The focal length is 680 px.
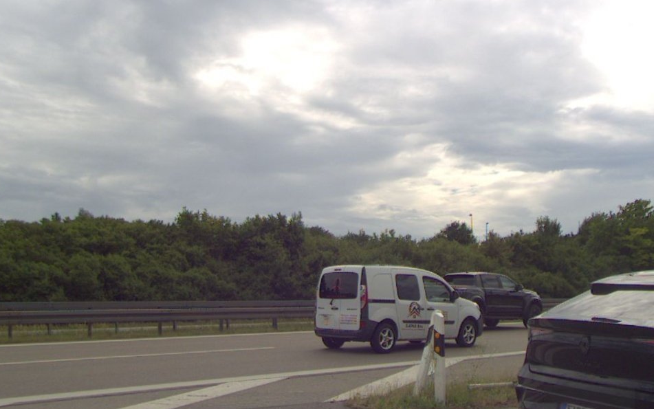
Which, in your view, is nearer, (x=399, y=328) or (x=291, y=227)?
(x=399, y=328)

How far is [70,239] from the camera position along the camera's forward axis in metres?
38.4

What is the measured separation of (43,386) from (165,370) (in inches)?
74.9

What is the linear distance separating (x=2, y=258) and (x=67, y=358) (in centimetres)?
2476

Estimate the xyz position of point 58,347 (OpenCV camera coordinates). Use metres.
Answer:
(-5.35, 2.73, 13.16)

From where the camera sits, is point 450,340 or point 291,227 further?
point 291,227

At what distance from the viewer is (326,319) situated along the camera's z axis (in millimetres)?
13105

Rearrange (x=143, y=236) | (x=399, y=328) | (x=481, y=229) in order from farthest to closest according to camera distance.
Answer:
(x=481, y=229), (x=143, y=236), (x=399, y=328)

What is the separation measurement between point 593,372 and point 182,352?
32.2 feet

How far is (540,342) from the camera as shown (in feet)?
12.6

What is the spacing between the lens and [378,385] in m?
8.52

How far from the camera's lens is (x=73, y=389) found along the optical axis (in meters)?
8.10

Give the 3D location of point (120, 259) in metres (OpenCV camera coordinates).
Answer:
(-11.54, 2.95, 37.46)

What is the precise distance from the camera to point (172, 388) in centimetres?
845

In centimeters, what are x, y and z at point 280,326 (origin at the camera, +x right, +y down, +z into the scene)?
(-86, 220, 1255)

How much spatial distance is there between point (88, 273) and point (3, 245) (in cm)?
439

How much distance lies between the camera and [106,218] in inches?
1696

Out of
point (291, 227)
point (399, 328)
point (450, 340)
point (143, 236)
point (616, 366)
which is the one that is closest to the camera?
point (616, 366)

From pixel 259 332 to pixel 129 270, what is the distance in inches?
1042

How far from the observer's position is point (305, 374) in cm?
981

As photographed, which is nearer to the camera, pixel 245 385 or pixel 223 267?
pixel 245 385

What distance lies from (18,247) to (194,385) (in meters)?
29.3

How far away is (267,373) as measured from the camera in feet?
32.0
